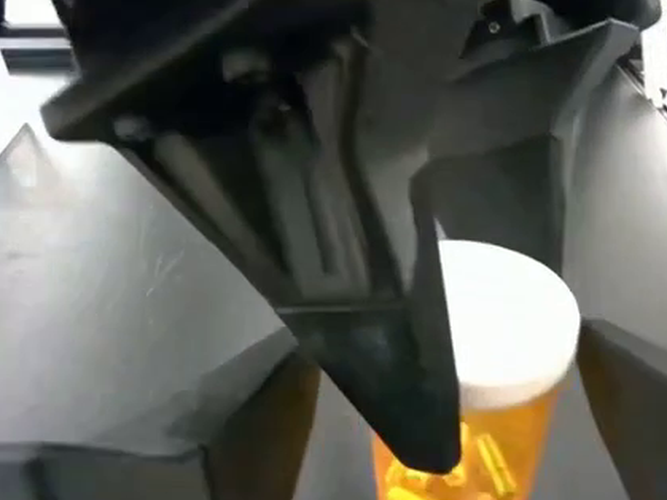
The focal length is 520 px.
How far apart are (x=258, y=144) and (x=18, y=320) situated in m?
0.305

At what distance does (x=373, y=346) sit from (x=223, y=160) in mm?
35

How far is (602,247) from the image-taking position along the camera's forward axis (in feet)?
1.098

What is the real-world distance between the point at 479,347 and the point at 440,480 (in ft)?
0.098

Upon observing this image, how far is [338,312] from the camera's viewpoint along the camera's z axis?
0.079 meters

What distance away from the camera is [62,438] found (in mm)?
265

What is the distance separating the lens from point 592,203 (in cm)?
36.9

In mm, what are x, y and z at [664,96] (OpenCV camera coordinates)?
(329, -154, 471)

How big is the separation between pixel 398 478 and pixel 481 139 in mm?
79

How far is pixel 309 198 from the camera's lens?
7.1 centimetres

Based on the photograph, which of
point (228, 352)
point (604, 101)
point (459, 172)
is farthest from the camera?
point (604, 101)

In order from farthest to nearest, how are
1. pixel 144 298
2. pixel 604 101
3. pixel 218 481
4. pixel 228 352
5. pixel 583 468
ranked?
pixel 604 101
pixel 144 298
pixel 228 352
pixel 583 468
pixel 218 481

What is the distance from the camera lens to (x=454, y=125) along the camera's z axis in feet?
0.416

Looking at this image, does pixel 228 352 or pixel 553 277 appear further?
pixel 228 352

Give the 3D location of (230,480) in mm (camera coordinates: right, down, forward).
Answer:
(-13, 29, 66)

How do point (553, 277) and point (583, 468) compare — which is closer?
point (553, 277)

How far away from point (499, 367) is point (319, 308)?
31 millimetres

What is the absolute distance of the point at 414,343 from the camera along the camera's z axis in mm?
74

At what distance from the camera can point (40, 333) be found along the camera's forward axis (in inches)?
12.31

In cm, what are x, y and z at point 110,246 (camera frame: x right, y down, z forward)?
(-14.5, -0.3, 36.3)

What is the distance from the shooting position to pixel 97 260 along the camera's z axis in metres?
0.353

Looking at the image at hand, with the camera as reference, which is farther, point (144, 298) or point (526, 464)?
point (144, 298)

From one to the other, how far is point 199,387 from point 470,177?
8.1 cm
